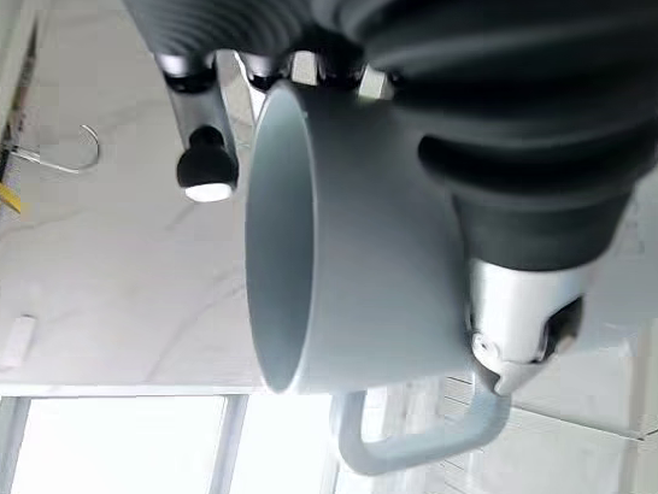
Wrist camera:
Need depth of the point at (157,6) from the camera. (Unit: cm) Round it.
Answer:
Approximately 8 cm.
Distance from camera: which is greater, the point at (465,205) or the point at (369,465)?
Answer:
The point at (369,465).
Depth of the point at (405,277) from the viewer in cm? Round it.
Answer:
Approximately 8 cm.
